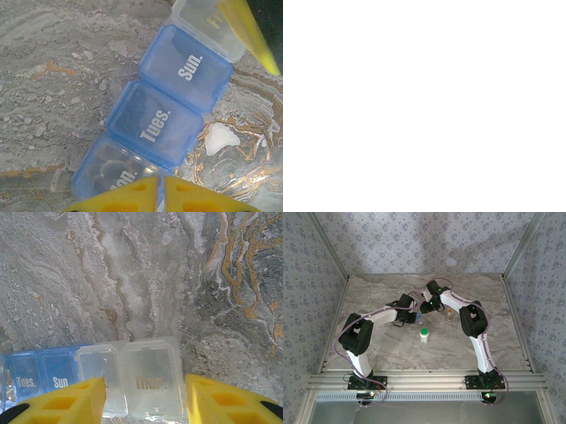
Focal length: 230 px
how far away is the surface at (187,162) from the weekly pill organizer @ (154,123)
(Unit: centimeters)
4.1 centimetres
how far away is the surface at (174,43) from the surface at (88,206)
(Unit: centimeters)
7.2 centimetres
how far away is the surface at (54,82) from the surface at (154,197)
(Unit: centimeters)
7.7 centimetres
how far away is the surface at (119,32) from the surface at (106,77)
(Unit: centimeters)
2.4 centimetres
How much distance separates the camera from the surface at (88,206) (centimeters)?
6.8 centimetres
